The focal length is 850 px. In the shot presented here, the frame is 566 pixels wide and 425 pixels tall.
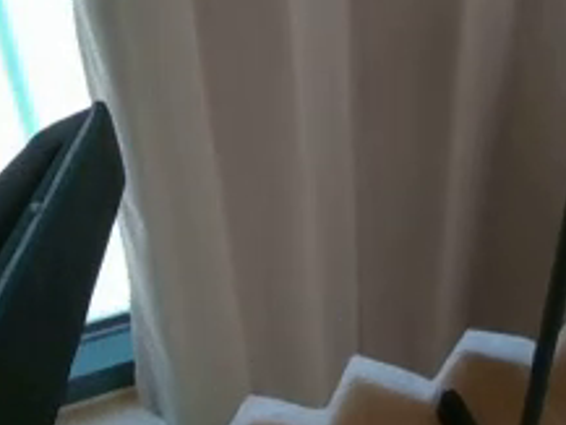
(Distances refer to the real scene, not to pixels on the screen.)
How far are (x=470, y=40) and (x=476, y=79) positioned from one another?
0.184 feet

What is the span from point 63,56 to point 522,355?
86.8cm

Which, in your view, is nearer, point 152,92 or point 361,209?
point 152,92

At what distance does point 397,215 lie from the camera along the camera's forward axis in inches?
45.27

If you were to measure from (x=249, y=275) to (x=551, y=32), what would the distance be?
50.1 centimetres

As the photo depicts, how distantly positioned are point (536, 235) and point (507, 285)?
0.382 feet

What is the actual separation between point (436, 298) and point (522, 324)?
24.6 cm

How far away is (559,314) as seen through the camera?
91.9 centimetres

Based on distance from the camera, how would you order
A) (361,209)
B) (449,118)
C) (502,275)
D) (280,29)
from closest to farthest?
(280,29) → (449,118) → (361,209) → (502,275)

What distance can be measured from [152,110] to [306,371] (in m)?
0.516

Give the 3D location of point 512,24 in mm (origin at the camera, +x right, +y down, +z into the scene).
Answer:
(288, -236, 1035)

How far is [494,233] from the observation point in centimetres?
127.4

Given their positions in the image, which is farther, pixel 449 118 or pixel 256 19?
pixel 449 118

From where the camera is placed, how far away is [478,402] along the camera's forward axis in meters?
1.372

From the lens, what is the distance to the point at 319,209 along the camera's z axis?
106.3cm

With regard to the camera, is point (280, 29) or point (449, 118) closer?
point (280, 29)

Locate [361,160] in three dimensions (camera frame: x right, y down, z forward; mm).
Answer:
(104, -69, 1105)

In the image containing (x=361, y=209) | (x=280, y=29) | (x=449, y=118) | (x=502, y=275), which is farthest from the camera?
(x=502, y=275)

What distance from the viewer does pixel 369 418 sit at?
53.56 inches

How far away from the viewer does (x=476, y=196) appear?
113.6cm

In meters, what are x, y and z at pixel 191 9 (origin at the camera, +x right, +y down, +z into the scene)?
(-0.091, -0.209, 0.879)

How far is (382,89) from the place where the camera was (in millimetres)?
1019

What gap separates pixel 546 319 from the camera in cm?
93.0
